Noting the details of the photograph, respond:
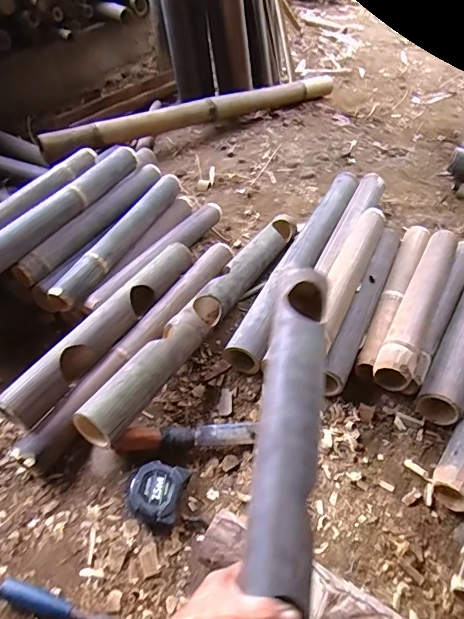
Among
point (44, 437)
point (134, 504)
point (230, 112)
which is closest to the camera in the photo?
point (134, 504)

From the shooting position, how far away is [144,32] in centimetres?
183.5

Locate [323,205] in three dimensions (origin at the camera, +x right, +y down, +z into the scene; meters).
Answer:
(0.239, -0.270, 1.105)

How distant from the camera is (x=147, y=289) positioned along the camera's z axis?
0.86m

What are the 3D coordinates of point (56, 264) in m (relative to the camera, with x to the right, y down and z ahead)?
(-0.378, -0.097, 0.918)

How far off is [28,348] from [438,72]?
2044mm

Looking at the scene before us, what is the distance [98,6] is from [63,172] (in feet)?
3.55

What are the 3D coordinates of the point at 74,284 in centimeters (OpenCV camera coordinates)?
(-31.3, -4.9, 84.5)

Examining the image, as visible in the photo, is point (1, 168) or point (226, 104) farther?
point (226, 104)

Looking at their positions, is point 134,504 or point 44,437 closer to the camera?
point 134,504

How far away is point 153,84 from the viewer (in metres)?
1.61

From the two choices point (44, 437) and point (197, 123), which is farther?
point (197, 123)

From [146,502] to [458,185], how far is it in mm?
1200

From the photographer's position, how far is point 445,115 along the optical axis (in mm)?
1609

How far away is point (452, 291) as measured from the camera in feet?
2.97

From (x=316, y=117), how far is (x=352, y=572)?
1.49 m

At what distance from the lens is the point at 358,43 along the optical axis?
223.7 cm

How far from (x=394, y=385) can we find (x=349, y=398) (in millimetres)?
113

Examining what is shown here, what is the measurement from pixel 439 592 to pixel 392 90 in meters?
1.82

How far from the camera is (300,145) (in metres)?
1.45

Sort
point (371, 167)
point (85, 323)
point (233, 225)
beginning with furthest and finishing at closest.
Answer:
1. point (371, 167)
2. point (233, 225)
3. point (85, 323)

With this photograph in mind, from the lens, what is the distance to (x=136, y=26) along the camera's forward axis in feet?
5.91

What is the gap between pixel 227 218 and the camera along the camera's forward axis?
119.2 centimetres
